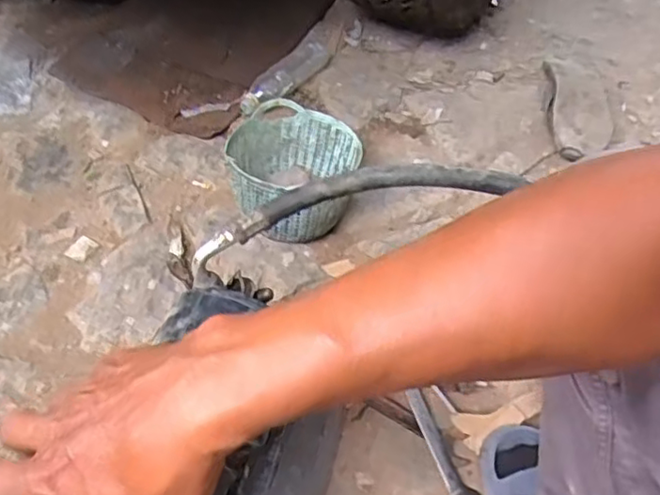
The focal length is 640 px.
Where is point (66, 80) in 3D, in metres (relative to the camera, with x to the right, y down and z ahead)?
(-0.460, -0.291, 1.114)

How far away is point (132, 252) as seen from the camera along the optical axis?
2.990 ft

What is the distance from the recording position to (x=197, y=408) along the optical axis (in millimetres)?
265

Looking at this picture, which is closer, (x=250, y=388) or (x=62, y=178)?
(x=250, y=388)

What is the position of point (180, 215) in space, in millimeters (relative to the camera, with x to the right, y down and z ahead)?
(-228, -49, 970)

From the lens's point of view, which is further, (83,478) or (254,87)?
(254,87)

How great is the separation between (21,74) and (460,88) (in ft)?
2.558

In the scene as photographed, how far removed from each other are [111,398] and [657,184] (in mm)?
250

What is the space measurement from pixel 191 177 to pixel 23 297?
1.007ft

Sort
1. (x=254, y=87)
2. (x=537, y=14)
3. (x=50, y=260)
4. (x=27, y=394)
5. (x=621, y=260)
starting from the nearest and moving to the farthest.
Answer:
(x=621, y=260) < (x=27, y=394) < (x=50, y=260) < (x=254, y=87) < (x=537, y=14)

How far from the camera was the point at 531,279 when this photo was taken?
254 mm

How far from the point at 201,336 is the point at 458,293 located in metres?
0.113

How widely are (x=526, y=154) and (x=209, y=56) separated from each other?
0.609 meters

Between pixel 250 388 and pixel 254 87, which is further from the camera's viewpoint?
pixel 254 87

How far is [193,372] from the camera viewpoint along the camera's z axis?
270mm

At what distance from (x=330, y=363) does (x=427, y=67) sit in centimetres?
101.0

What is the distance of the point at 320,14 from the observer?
1.255 meters

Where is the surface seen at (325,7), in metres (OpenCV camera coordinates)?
(-0.008, -0.472, 1.260)

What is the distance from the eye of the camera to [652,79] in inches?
47.85

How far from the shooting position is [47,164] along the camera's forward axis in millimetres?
1010

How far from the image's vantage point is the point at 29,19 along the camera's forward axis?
1203 mm

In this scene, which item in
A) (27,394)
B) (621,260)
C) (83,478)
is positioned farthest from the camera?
(27,394)

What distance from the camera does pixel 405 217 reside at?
988mm
